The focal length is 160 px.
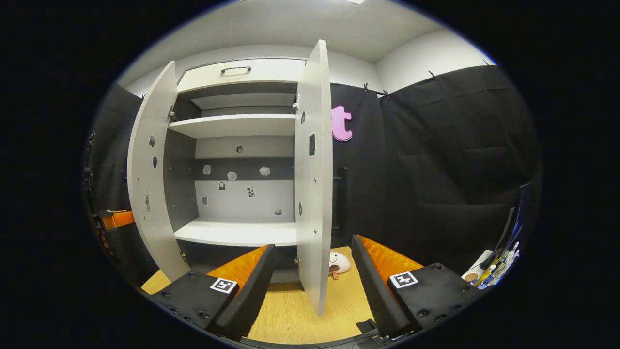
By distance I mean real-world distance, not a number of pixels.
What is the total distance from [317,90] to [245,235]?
0.556 metres

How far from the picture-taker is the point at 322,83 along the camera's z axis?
20.6 centimetres

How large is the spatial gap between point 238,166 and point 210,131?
8.97 inches

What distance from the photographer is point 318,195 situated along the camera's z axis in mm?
236

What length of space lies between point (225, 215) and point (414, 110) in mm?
1381

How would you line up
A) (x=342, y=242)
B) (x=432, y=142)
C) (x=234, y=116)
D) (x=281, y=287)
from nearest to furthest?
(x=234, y=116) → (x=281, y=287) → (x=432, y=142) → (x=342, y=242)

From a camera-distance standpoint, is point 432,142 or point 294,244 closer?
point 294,244

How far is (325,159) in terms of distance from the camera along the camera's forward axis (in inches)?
8.40

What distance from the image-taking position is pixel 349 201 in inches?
38.49

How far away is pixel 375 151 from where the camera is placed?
101.7 centimetres

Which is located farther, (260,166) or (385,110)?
(385,110)

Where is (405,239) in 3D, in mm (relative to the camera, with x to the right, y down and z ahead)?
(699, 513, 906)

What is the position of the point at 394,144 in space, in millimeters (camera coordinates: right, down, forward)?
(626, -286, 1018)

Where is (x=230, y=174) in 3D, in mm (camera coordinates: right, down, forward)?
(-372, -19, 651)

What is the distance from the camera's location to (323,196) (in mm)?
219

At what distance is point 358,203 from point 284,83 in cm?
89.3

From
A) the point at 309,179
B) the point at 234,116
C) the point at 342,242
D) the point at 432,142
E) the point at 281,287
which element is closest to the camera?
the point at 309,179

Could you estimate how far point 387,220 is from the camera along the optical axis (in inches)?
41.45

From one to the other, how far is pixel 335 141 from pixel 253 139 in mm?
504

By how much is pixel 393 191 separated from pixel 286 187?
2.578ft

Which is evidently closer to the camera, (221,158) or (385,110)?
(221,158)

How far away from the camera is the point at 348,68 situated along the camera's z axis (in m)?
1.068

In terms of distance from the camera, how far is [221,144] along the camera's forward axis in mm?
626
